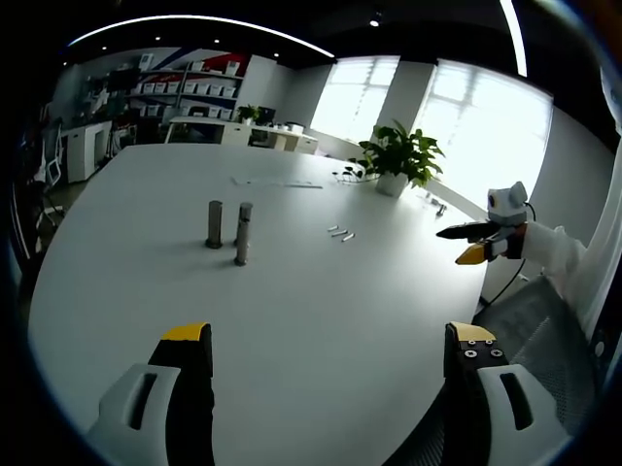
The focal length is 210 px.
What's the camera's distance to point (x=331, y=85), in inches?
137.1 in
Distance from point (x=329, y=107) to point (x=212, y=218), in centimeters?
427.8 cm
